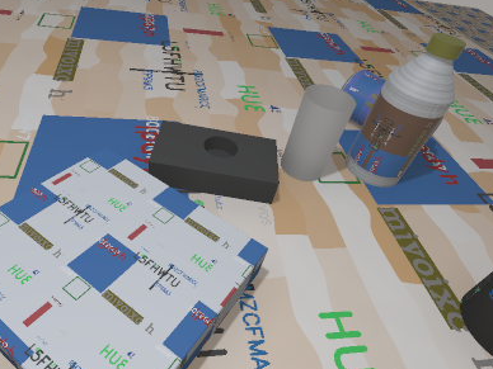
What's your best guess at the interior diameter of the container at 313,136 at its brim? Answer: About 5 cm
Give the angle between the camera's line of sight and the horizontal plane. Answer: About 41 degrees
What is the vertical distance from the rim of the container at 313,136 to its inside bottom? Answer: About 9 cm
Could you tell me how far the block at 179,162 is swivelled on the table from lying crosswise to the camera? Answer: About 1 degree
